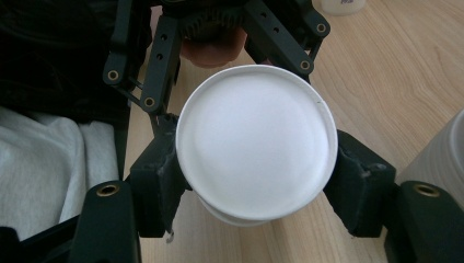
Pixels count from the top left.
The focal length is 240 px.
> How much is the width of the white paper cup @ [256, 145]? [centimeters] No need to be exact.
About 5 cm
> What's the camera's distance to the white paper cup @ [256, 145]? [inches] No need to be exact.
About 3 in
